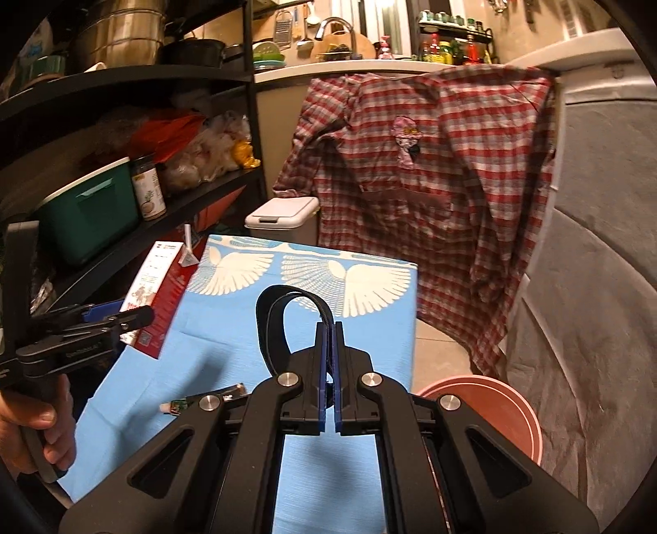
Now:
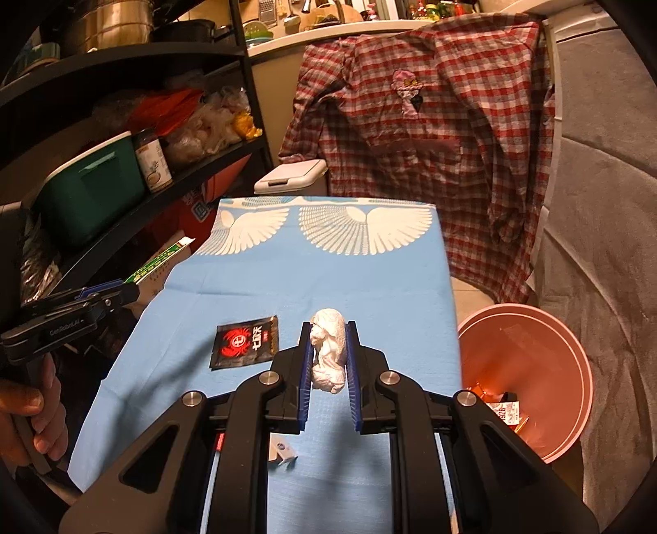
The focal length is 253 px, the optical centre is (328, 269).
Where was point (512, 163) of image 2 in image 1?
[499, 229]
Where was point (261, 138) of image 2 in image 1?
[258, 168]
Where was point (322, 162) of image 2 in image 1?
[315, 201]
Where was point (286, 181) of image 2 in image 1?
[277, 219]
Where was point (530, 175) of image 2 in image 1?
[517, 239]
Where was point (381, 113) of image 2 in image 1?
[377, 159]
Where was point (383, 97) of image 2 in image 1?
[381, 142]
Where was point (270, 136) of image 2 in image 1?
[267, 166]
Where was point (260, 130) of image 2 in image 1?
[257, 161]
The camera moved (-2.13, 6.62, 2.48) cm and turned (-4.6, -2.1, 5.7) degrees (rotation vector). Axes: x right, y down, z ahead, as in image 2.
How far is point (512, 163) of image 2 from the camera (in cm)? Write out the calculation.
Same point in image 1: (499, 229)
Lens distortion: too large to triangulate
Estimated depth ~ 37.8 cm
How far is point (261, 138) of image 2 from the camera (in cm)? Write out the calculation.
Same point in image 1: (258, 168)
Lens distortion: too large to triangulate
Estimated depth ~ 80.8 cm
